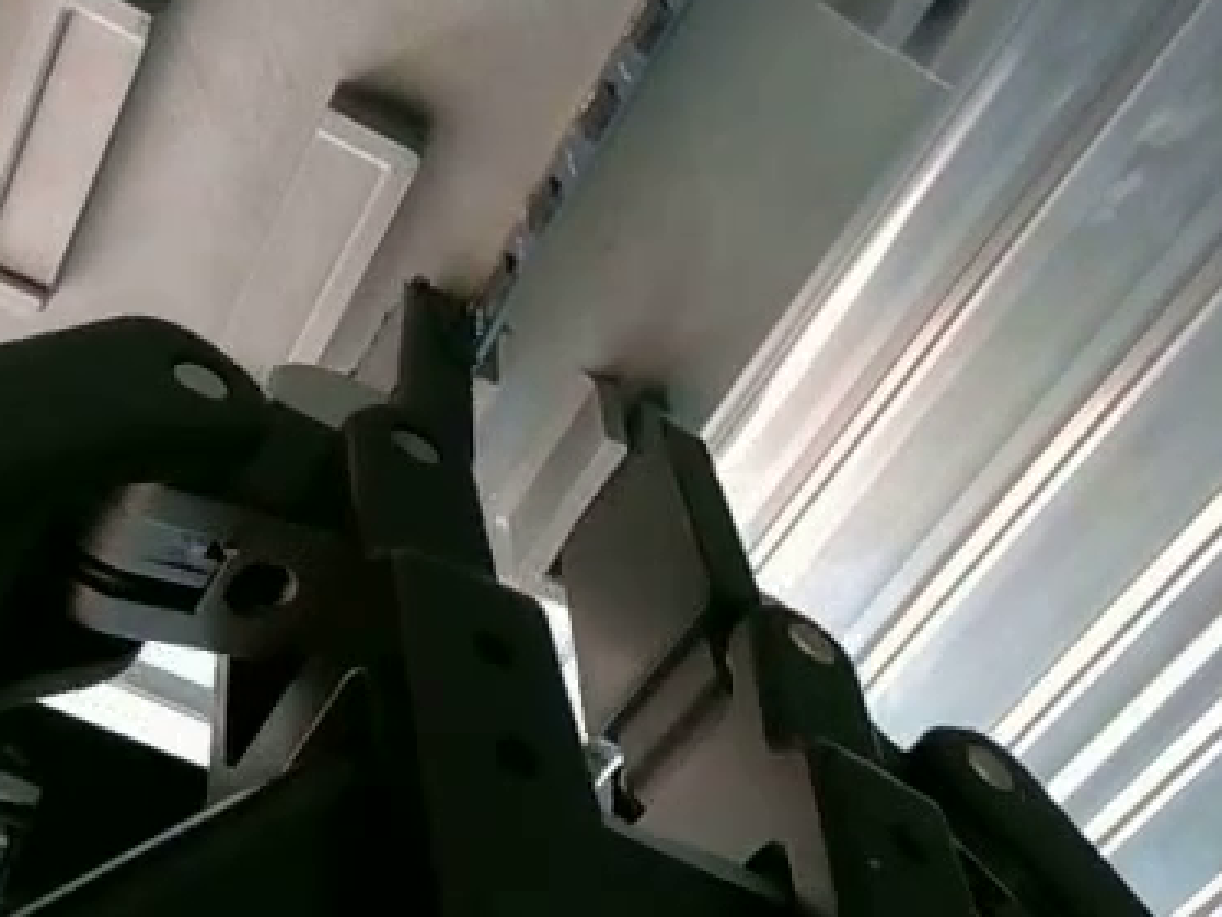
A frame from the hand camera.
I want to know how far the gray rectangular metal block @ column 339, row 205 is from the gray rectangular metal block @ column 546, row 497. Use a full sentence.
The real-world distance between the gray rectangular metal block @ column 339, row 205 and the gray rectangular metal block @ column 546, row 497 is approximately 66 mm.
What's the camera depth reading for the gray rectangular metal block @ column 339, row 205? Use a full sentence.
In camera coordinates, the gray rectangular metal block @ column 339, row 205 has a depth of 219 mm.
